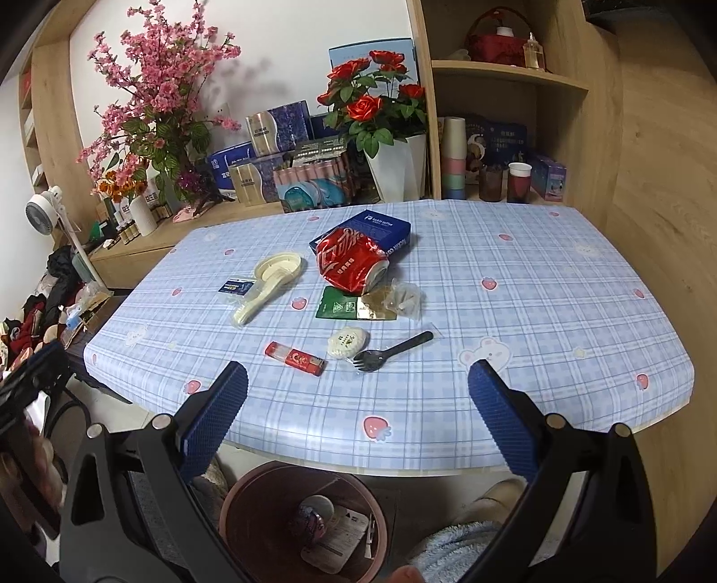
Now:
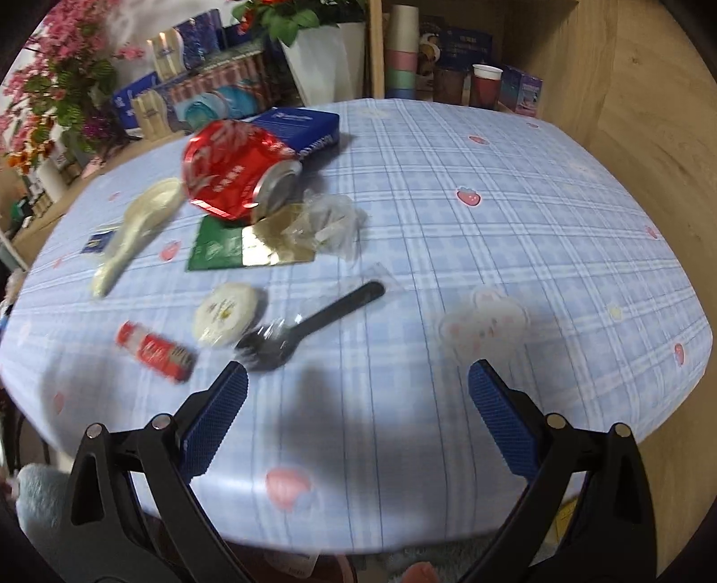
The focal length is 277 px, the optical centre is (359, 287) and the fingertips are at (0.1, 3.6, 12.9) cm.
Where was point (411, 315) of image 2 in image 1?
[446, 349]
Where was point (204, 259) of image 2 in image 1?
[330, 312]
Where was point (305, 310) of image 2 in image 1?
[391, 343]
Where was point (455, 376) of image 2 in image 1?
[465, 378]
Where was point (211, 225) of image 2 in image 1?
[334, 292]
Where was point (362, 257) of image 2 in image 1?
[422, 318]
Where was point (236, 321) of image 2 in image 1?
[354, 346]
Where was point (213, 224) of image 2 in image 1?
[335, 292]
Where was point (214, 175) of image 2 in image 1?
[336, 262]
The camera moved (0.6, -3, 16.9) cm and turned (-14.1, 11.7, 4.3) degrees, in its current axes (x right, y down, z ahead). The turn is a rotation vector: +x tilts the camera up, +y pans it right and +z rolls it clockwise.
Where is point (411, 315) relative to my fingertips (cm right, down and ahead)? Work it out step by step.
In image 1: (446, 349)
Lens distortion: too large to triangulate
Depth ≈ 17.3 cm
Right of the camera ≈ 3.4 cm
Down from the camera ≈ 1.8 cm
From the fingertips = (right, down, depth) − fingertips = (3.4, 1.8, 17.3) − (0.1, 3.6, 12.9) = (3.3, -1.8, 4.4) cm
If I closed now, would that point be between the fingertips? no
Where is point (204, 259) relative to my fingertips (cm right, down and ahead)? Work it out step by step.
In image 1: (330, 312)
Lens distortion: too large to triangulate
Depth ≈ 19.9 cm
Right of the camera ≈ -12.6 cm
Down from the camera ≈ -2.3 cm
From the fingertips = (right, down, depth) − fingertips = (-12.6, -2.3, 19.9) − (0.1, 3.6, 12.9) = (-12.7, -5.9, 7.0) cm
If I closed now, would that point be between the fingertips? no
